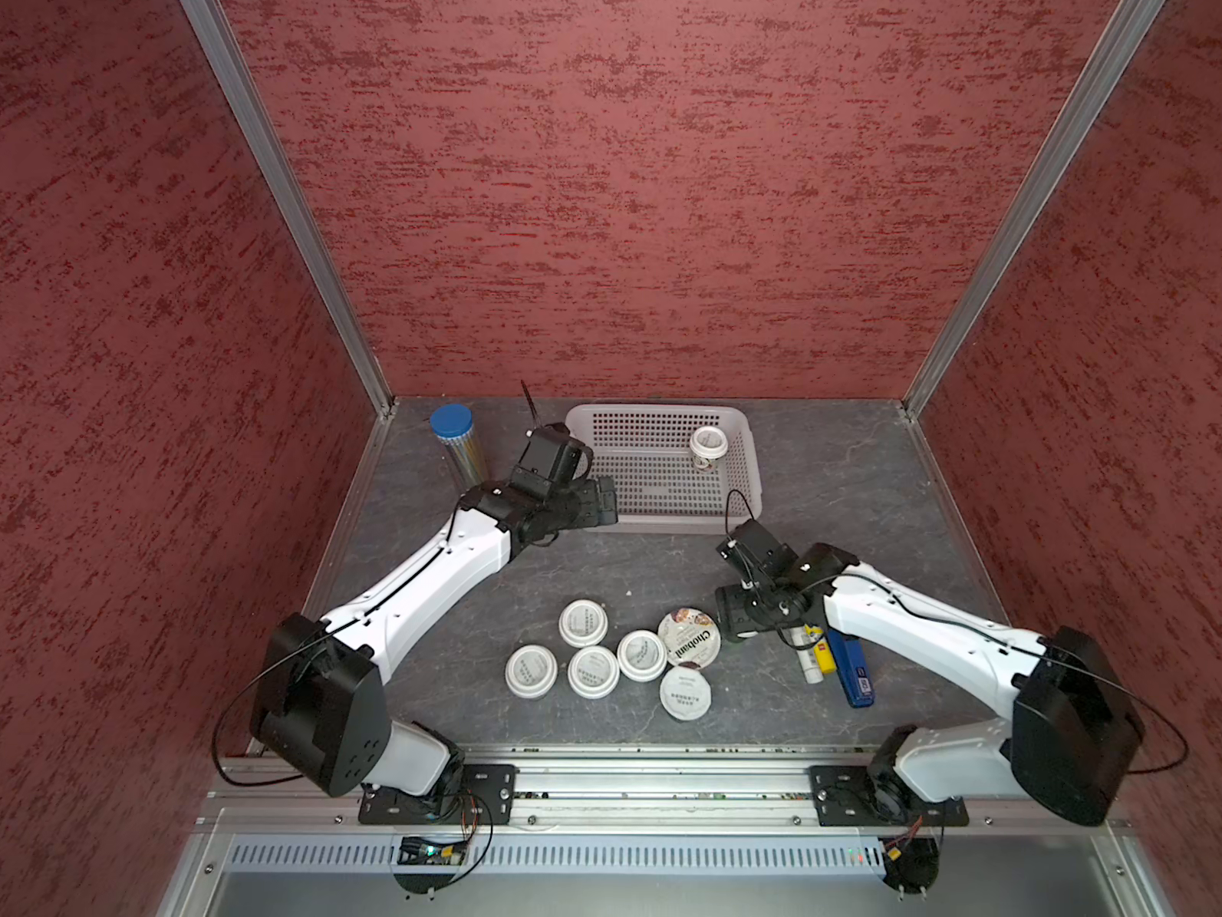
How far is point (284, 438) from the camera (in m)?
0.916
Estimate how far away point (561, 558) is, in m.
0.992
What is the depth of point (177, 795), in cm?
70.7
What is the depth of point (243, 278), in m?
0.819
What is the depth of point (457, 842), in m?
0.726
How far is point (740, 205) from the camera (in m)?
0.922
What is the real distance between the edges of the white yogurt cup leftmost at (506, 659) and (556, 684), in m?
0.081
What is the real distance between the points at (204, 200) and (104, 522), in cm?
43.2
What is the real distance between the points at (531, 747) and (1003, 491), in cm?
91.0
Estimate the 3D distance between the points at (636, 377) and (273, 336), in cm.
67.6
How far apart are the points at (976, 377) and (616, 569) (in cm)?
78.1
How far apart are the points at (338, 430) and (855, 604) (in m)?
0.987
